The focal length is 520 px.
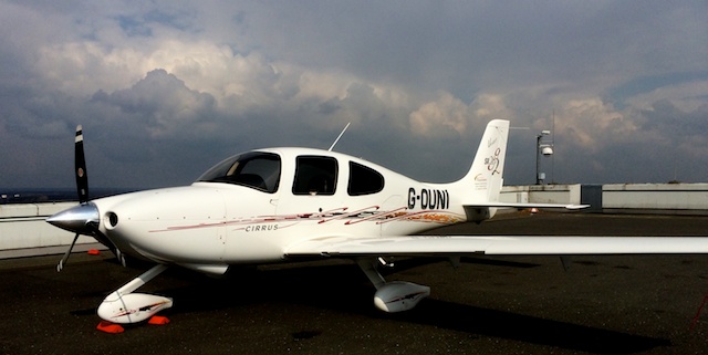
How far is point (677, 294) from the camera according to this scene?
7.59 m

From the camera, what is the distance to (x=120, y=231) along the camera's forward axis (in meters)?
5.43

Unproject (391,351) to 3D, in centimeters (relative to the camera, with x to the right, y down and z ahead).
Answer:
(35, 162, 488)

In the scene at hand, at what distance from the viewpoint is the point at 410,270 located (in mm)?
9898

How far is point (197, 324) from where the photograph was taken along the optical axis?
5879 millimetres

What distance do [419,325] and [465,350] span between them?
1.00 m

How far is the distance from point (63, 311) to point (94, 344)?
184cm

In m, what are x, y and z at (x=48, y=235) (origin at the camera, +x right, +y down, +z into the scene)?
(-7.59, 1.43, 12.96)

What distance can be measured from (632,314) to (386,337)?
3.16m

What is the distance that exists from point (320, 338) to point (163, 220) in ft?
6.92

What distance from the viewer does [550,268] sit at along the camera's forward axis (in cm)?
1015

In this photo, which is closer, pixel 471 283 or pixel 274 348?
pixel 274 348

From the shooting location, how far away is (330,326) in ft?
19.0

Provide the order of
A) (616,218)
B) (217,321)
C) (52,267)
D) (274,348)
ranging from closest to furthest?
1. (274,348)
2. (217,321)
3. (52,267)
4. (616,218)

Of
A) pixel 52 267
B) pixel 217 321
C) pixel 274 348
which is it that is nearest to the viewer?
pixel 274 348

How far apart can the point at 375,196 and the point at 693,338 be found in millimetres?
4217

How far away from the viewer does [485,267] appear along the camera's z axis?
10273mm

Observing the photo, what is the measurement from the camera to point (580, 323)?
586 centimetres

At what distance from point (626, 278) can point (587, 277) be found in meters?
0.63

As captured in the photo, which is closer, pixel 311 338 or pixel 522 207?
pixel 311 338

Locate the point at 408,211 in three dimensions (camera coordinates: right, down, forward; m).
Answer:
(0.89, 0.56, 8.50)

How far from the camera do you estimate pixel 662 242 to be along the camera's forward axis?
5.15 m

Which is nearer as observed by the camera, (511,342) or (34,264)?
(511,342)
